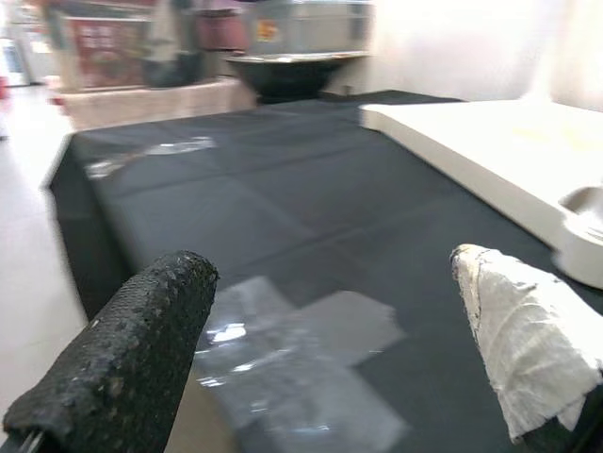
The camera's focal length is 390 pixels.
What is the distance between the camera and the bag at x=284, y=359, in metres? 0.221
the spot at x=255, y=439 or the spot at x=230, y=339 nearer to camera spot at x=255, y=439
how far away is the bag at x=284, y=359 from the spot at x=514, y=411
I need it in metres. 0.165
